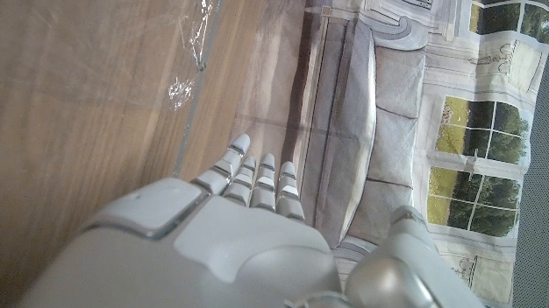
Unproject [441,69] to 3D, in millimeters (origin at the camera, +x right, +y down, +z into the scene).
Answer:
(489, -228, 566)

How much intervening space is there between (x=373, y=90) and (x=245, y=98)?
354 millimetres

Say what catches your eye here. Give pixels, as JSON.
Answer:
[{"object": "wrinkled film", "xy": [196, 50]}]

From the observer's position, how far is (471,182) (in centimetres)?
52.9

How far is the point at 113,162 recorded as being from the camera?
0.527 feet

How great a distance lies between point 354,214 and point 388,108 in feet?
0.970

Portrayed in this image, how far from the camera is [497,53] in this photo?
54.0 cm

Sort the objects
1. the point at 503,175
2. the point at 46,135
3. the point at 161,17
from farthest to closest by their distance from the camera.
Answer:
the point at 503,175 > the point at 161,17 > the point at 46,135

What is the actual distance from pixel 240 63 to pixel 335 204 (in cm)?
41.7

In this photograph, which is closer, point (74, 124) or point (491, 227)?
point (74, 124)

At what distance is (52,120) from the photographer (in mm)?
112

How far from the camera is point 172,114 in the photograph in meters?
0.232

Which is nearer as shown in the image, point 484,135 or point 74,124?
point 74,124

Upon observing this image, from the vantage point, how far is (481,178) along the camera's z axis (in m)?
0.522

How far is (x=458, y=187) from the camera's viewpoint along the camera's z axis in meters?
0.540

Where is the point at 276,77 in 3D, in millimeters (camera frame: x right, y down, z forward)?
(7, -198, 554)

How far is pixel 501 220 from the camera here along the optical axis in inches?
20.38

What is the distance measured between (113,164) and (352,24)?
61.1 centimetres
